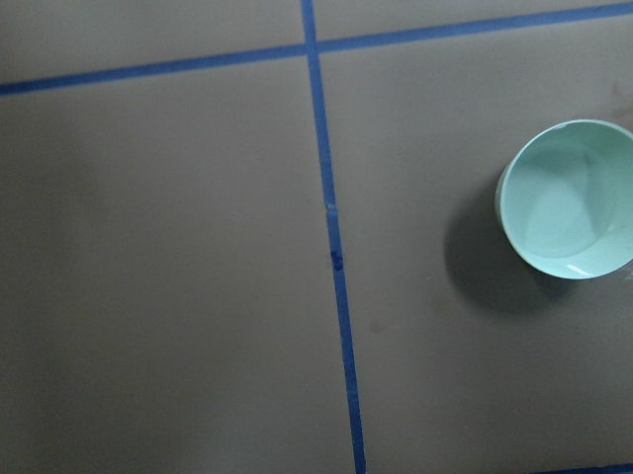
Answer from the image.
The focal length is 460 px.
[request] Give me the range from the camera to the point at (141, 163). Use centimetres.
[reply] 39.0 centimetres
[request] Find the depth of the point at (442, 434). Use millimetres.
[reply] 404 millimetres
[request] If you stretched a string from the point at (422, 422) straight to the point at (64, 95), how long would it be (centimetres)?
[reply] 41.6 centimetres
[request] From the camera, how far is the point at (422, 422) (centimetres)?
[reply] 40.4 centimetres
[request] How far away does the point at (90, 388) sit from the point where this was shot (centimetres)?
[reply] 40.9 centimetres
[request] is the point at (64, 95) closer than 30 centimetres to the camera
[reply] No
